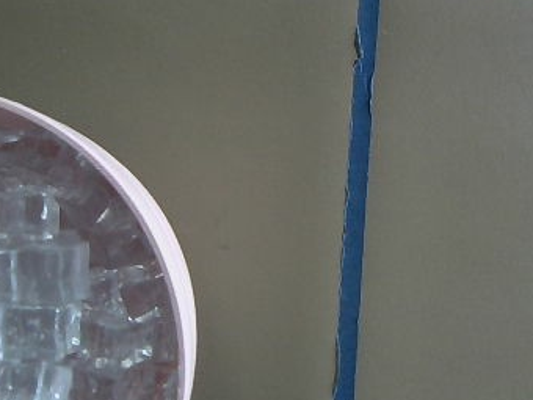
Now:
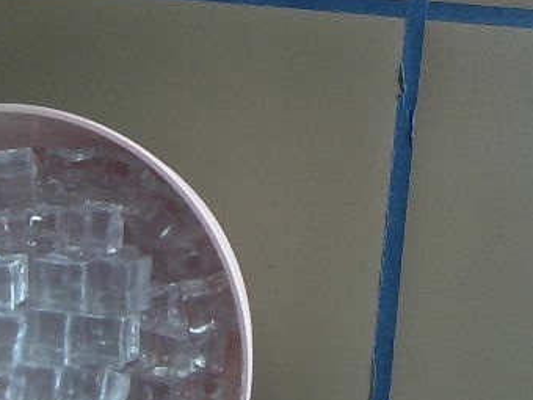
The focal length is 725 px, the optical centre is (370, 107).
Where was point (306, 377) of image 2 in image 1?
[267, 361]
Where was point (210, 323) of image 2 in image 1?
[153, 311]
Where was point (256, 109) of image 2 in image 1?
[204, 81]
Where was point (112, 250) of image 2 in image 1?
[48, 236]
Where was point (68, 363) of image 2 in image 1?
[2, 357]
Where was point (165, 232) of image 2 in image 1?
[102, 216]
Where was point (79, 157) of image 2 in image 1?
[9, 139]
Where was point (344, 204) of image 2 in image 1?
[301, 179]
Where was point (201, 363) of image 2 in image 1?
[148, 352]
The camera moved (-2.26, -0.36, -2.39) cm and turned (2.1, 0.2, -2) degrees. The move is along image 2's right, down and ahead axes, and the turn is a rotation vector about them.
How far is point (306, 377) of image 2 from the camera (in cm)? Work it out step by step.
In image 1: (267, 361)
Lens distortion: small
With the camera's turn undone = (267, 361) rotated by (-2.1, -0.2, 2) degrees = (254, 388)
Shift in x = 254 - 306 = -52 px
Pixels from centre = 254 - 370 = -116 px
Depth = (focal length * move right - pixels from centre * move ahead) / shift = (725 * (-2.26) - (-116) * (-2.39)) / (-52) = (-1638.5 - 277.24) / (-52) = -1915.74 / (-52) = 36.8 cm
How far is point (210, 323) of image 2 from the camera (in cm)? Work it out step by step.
In image 1: (153, 311)
Lens distortion: small
With the camera's turn undone = (153, 311) rotated by (-2.1, -0.2, 2) degrees = (140, 332)
Shift in x = 140 - 210 = -70 px
Pixels from centre = 140 - 370 = -230 px
Depth = (focal length * move right - pixels from centre * move ahead) / shift = (725 * (-2.26) - (-230) * (-2.39)) / (-70) = (-1638.5 - 549.7) / (-70) = -2188.2 / (-70) = 31.3 cm
